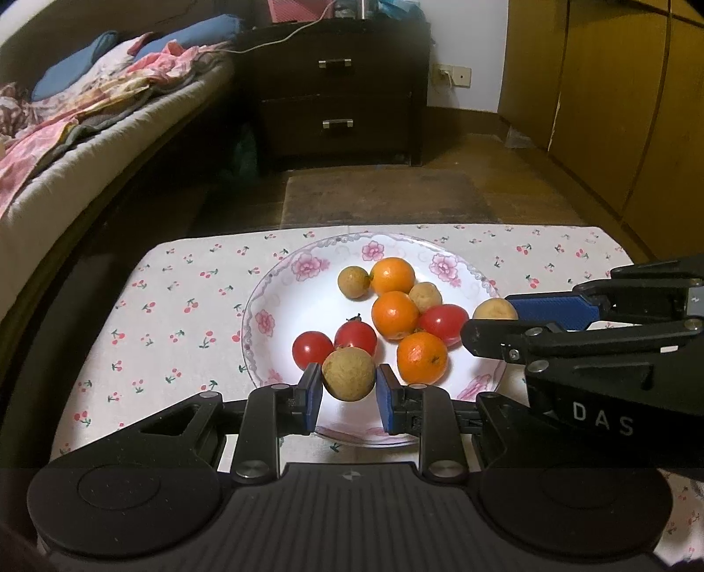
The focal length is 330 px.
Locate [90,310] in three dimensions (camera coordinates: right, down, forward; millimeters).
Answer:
(-260, 13, 251)

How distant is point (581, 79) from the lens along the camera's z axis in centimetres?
61.1

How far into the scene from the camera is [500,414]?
8.0cm

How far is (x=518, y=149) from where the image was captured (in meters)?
1.10

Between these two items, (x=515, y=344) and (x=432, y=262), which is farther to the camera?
(x=432, y=262)

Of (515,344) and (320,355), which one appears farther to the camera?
(320,355)

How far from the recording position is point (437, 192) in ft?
1.34

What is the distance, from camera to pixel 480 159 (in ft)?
3.51

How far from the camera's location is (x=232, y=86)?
70.1 cm

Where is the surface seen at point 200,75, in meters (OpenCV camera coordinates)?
(-0.321, -0.476, 0.527)

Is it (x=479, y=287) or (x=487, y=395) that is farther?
(x=479, y=287)

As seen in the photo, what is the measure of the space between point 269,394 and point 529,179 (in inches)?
46.29

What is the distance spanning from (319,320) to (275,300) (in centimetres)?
3.6

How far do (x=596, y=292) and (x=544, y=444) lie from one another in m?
0.10

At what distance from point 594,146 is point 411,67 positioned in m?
0.57

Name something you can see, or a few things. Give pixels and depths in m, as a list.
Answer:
- brown longan (349, 373): 0.142 m
- cherry-print cloth (175, 299): 0.272 m
- white floral plate (281, 303): 0.244 m

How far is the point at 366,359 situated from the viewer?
0.15m

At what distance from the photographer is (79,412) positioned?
18.2 centimetres
